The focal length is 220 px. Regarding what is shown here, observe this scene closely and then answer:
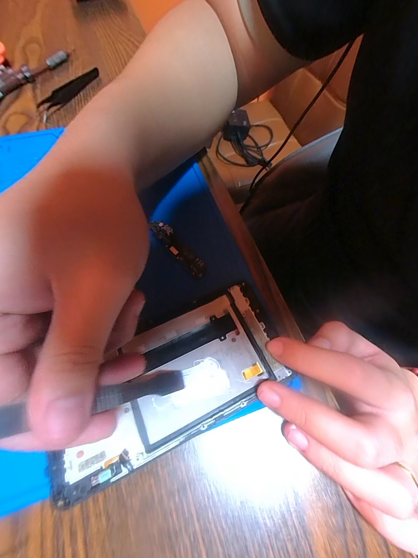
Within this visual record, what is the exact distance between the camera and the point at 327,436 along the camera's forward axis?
11.1 centimetres

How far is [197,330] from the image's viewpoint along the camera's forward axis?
151 millimetres

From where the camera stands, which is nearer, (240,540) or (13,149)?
(240,540)

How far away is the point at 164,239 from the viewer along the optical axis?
18.8cm

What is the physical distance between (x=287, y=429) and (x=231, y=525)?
54 millimetres

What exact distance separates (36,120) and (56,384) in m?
0.328

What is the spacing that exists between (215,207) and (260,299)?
0.098m

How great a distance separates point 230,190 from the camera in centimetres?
66.6

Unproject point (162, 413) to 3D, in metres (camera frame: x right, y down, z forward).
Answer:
(-0.027, 0.077, 0.129)

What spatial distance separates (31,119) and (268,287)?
334 mm

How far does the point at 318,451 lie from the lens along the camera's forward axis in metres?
0.117

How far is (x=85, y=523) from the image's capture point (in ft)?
0.368

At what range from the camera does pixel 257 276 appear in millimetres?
179

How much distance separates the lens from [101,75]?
0.317m

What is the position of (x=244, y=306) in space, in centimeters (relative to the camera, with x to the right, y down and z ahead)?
(2.5, 1.9, 15.9)

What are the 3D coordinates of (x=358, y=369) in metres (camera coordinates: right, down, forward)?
(0.077, 0.047, 0.116)

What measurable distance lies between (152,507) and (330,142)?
2.105ft

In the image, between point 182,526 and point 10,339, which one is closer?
point 10,339

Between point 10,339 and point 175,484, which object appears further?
point 175,484

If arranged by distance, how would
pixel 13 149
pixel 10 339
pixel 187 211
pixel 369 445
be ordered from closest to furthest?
pixel 10 339
pixel 369 445
pixel 187 211
pixel 13 149

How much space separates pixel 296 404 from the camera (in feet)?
0.393

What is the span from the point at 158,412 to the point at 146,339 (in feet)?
0.141

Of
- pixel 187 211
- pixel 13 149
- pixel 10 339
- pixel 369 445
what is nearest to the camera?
pixel 10 339
